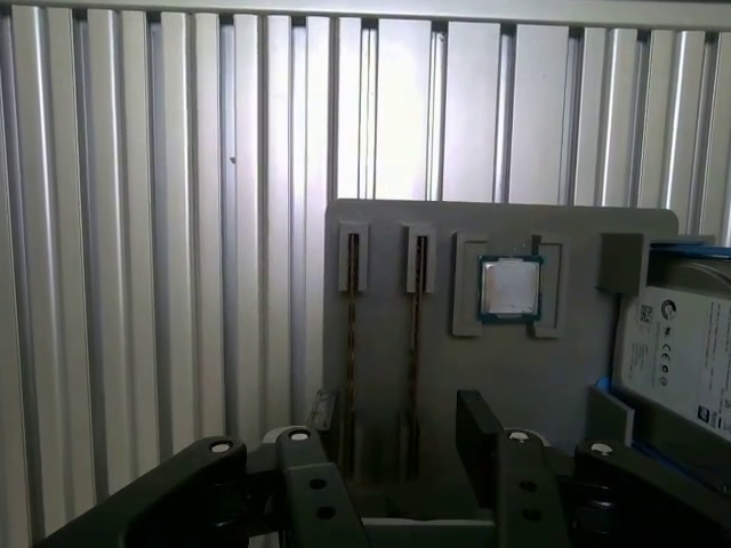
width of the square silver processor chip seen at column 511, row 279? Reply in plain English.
The square silver processor chip seen at column 511, row 279: about 3.3 centimetres.
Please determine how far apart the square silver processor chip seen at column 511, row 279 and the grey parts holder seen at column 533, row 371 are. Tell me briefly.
About 6.1 centimetres, straight-line.
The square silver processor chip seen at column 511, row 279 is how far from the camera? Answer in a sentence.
It's 24.8 centimetres away.
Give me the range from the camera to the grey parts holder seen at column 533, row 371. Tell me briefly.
Maybe 26.6 centimetres.
